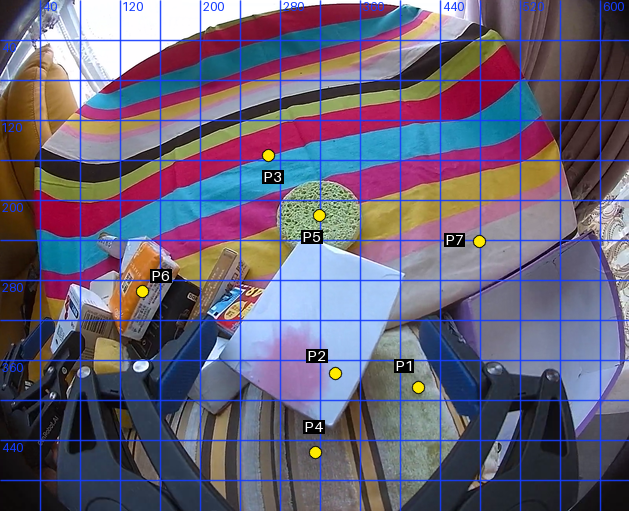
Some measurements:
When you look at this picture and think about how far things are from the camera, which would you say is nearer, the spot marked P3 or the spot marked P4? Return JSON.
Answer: {"value": "spot marked P4"}
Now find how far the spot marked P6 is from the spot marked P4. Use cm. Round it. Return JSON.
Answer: {"value_cm": 15}
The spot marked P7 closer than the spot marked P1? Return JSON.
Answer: {"value": false}
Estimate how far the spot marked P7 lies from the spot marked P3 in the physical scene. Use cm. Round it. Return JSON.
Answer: {"value_cm": 25}
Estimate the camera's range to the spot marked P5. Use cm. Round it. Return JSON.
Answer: {"value_cm": 21}
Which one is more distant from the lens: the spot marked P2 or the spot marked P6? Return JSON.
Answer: {"value": "spot marked P6"}
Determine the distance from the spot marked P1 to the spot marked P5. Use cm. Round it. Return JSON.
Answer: {"value_cm": 16}
